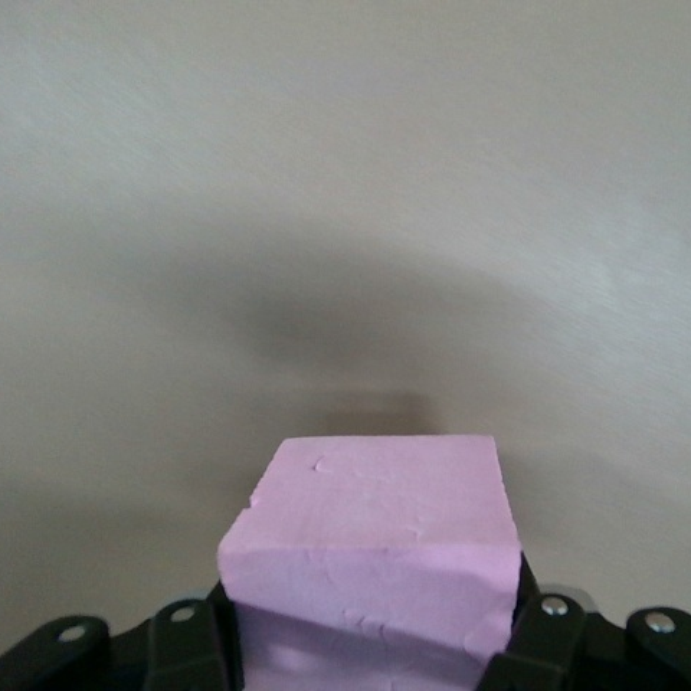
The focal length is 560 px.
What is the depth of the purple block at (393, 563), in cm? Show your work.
Actual size ≈ 6.0 cm
Endpoints: (219, 563), (518, 563)
Apparent size = 518 - 219 = 299 px
Depth = focal length * actual size / apparent size = 560 * 6.0 / 299 = 11.2 cm
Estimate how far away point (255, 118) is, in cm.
22.0
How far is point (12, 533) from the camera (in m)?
0.248
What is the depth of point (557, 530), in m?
0.222
